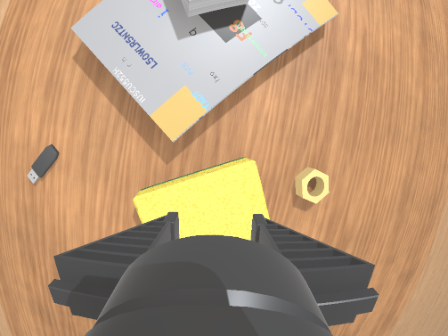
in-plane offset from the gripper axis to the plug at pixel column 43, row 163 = 18 centimeters left and 3 centimeters up
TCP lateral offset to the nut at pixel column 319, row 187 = 11 centimeters right
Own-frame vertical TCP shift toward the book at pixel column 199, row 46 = up
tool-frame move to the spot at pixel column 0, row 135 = 24 centimeters left, 7 centimeters up and 7 centimeters forward
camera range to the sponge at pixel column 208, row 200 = 21 centimeters
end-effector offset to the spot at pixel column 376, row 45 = 20 centimeters right, 18 centimeters up and 14 centimeters forward
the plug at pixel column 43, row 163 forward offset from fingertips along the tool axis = 7 centimeters
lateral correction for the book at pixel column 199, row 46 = left
